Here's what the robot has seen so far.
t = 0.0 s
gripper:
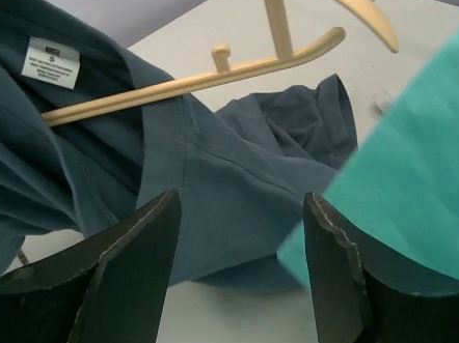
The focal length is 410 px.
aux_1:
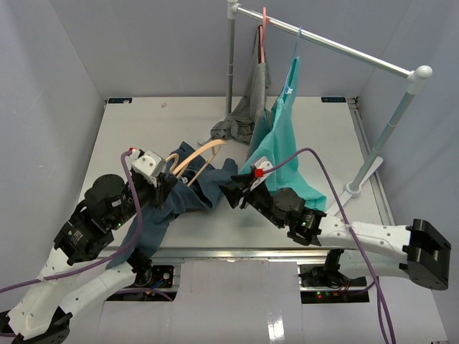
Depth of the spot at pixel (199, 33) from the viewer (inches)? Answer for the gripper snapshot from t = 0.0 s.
28.1 in.
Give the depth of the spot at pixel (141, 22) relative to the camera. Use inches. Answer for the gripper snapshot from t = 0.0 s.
Roughly 30.0 in.
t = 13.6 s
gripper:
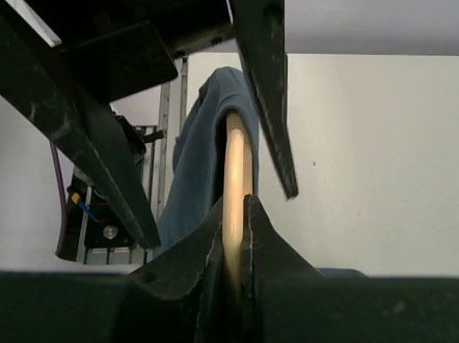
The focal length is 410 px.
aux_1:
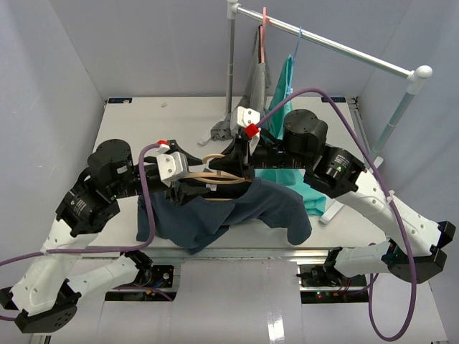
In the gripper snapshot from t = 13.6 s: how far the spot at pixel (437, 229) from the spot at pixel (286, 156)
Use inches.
It comes to 20.5 in.
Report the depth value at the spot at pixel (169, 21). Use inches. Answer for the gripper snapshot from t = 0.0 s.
I'd say 31.5 in.
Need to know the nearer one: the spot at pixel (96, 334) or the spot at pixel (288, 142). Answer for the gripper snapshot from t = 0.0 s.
The closer one is the spot at pixel (96, 334).
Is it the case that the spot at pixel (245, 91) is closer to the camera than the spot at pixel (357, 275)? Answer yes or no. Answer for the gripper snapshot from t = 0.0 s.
no
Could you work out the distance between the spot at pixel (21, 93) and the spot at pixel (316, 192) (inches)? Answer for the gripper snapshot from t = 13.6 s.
Roughly 20.8 in.
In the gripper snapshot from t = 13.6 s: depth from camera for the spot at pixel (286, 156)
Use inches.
Maybe 6.8 in.
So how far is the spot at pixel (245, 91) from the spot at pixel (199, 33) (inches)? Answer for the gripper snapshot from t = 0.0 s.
It's about 7.8 in.
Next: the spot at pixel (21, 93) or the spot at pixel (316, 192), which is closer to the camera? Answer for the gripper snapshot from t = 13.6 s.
The spot at pixel (21, 93) is closest.
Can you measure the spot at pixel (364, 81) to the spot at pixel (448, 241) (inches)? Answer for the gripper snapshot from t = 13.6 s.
I'd say 12.9 in.
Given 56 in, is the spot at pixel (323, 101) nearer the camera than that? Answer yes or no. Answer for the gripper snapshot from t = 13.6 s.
yes
